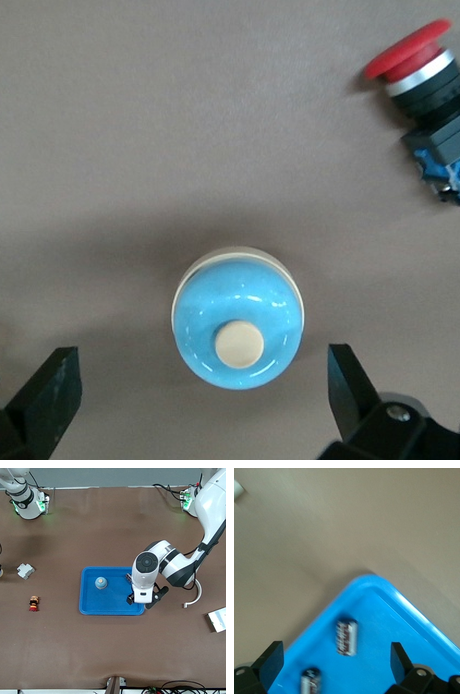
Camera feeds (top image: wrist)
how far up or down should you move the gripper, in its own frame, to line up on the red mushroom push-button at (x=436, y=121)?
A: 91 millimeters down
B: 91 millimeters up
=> B
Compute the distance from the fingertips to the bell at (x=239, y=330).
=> 17 millimeters
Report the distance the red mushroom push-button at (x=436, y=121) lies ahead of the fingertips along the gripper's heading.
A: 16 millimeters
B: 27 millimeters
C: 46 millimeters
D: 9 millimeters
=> B
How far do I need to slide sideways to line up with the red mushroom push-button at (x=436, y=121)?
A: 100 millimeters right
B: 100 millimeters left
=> A
